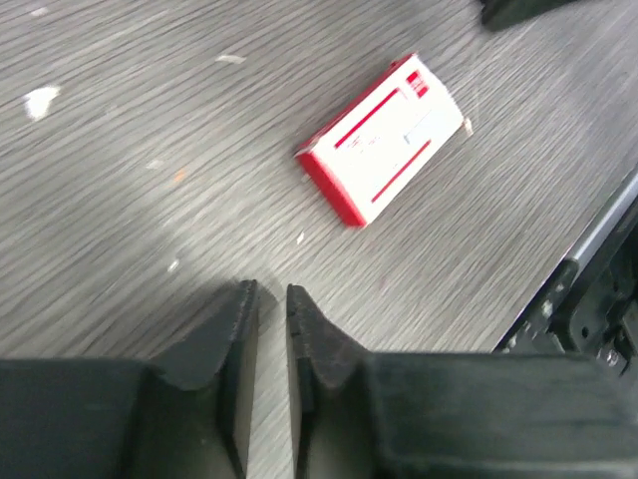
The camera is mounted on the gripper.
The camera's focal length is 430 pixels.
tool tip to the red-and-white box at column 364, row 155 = 6.3 cm
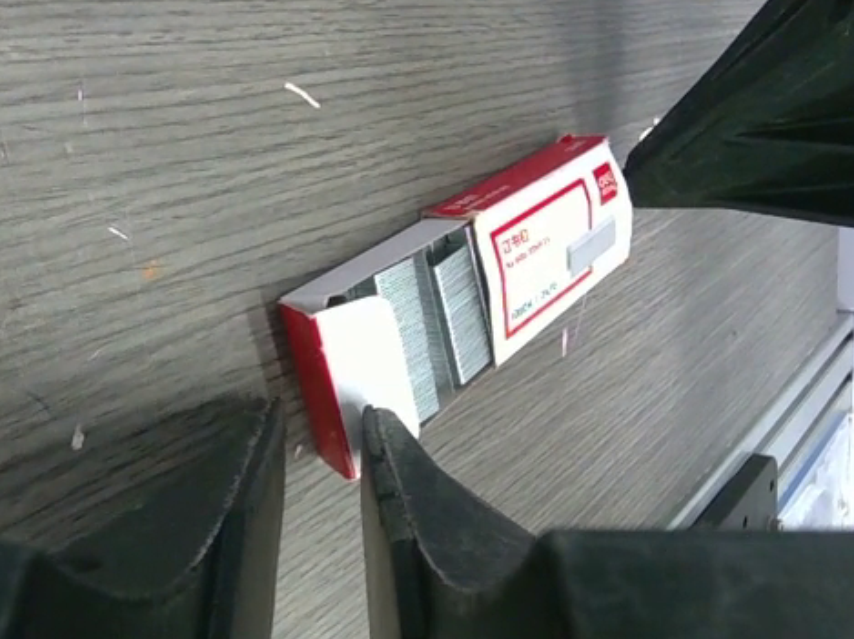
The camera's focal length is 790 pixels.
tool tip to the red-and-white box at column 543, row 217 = 8.0 cm
